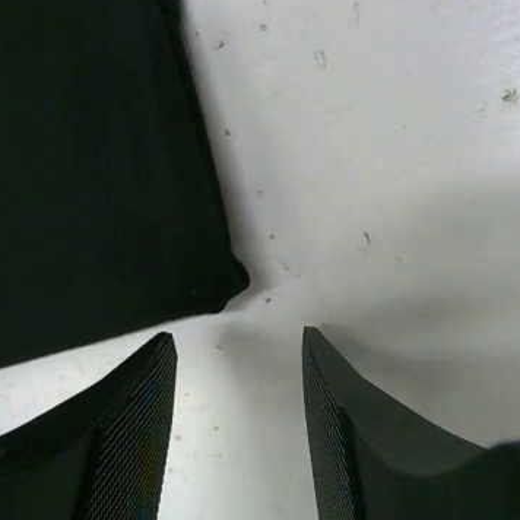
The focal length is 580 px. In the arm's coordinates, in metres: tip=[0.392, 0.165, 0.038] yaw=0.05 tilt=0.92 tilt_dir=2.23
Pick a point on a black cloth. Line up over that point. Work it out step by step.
Black cloth: at (6, 200)
Where the gripper would land: (272, 329)
Gap right in the picture ~ -0.118 m
Gap up in the picture ~ 0.035 m
Picture right, in the arm's axes = (cos(yaw), sin(yaw)) = (cos(0.05), sin(0.05)) = (0.999, 0.050)
Picture up, in the arm's axes = (-sin(yaw), cos(yaw)) = (-0.050, 0.999)
Move = gap right * picture right + gap up * picture up = -0.118 * (0.999, 0.050) + 0.035 * (-0.050, 0.999) = (-0.120, 0.029) m
Target = tip + move = (0.392, 0.165) + (-0.120, 0.029) = (0.272, 0.194) m
Distance to move = sqrt((-0.120)**2 + 0.029**2) = 0.123 m
Lined up already (within 0.02 m)? 0.123 >= 0.02, so no
